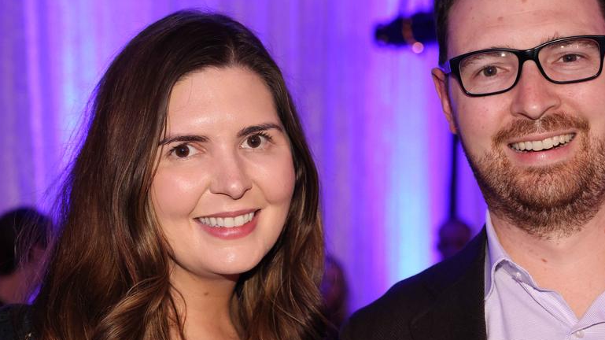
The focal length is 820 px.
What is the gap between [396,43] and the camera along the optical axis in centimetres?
595

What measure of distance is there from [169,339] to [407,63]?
496cm

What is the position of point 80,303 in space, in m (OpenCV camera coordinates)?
(-0.53, 0.32, 2.05)

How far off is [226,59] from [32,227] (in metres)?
1.17

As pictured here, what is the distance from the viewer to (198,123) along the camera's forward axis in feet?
6.58

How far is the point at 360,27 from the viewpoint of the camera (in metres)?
6.57

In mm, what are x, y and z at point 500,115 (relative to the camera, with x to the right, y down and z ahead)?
(483, -133, 1972)

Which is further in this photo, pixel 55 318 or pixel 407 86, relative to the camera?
pixel 407 86

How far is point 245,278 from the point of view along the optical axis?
2369 mm

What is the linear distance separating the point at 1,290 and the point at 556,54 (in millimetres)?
3155

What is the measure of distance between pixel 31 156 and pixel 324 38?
2.33m

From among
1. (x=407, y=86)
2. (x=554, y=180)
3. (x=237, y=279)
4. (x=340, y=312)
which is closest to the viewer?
(x=554, y=180)

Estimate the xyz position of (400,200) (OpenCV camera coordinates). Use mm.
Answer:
(812, 250, 6752)

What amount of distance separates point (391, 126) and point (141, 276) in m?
4.80

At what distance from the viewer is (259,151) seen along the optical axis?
6.96 ft

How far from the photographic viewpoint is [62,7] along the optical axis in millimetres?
5630

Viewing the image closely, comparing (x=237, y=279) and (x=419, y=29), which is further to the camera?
(x=419, y=29)

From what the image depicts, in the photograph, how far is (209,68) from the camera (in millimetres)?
2084

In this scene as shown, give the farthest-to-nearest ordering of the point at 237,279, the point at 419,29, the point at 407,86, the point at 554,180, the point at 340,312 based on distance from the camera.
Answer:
the point at 407,86 → the point at 419,29 → the point at 340,312 → the point at 237,279 → the point at 554,180

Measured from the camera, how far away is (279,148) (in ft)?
7.06

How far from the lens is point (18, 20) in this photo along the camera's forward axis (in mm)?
5455

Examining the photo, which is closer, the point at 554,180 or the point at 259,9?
the point at 554,180

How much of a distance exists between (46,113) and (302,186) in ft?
12.0
